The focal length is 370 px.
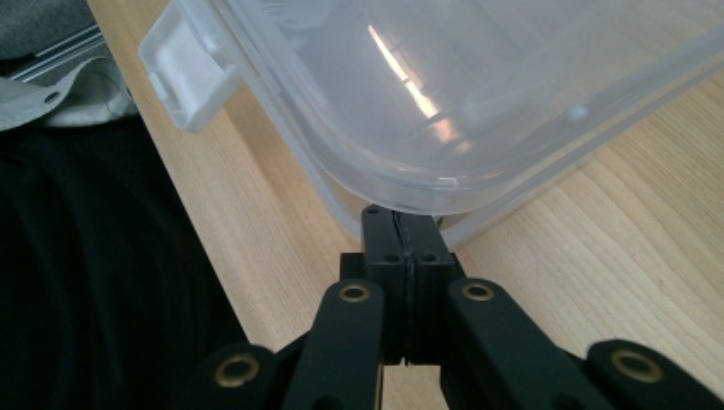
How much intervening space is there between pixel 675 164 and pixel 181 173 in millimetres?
326

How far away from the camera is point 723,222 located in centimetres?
21.8

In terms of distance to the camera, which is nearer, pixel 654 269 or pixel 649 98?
pixel 654 269

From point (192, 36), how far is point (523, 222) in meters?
0.218

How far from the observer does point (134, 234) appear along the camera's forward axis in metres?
0.283

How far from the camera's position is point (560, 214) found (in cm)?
22.7

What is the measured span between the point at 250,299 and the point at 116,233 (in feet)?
0.414

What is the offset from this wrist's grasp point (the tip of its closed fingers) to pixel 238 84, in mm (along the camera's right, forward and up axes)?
(-70, 73, 67)

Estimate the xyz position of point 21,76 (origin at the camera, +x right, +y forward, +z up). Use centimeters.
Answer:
(-107.9, 117.2, 40.9)

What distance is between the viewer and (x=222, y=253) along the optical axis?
239 mm

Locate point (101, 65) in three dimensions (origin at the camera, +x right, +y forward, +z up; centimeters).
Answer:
(-25.0, 35.5, 13.4)

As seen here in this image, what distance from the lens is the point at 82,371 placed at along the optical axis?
218mm

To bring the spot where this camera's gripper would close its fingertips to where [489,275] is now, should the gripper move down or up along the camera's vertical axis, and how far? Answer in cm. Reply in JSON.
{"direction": "down", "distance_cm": 3.5}

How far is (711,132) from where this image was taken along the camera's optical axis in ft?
0.775

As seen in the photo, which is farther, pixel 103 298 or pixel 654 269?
pixel 103 298

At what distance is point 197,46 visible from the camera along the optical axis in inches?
7.80

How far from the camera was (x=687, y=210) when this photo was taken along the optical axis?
22.2 cm

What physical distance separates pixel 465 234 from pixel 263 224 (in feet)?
0.421

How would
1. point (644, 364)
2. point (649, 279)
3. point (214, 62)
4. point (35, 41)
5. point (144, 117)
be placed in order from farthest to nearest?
1. point (35, 41)
2. point (144, 117)
3. point (649, 279)
4. point (214, 62)
5. point (644, 364)

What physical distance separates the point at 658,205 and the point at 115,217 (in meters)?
0.371

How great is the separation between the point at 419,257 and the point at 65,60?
1581 mm

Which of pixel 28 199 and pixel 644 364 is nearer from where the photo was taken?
pixel 644 364

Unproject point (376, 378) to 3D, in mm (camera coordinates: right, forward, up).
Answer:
(2, 51, -24)

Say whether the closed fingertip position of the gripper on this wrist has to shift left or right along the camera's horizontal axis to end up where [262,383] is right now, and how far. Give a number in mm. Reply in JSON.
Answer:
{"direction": "left", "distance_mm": 23}

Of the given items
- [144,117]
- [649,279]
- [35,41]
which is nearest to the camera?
[649,279]

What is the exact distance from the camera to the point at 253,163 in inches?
10.19

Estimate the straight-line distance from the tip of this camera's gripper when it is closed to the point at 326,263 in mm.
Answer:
125
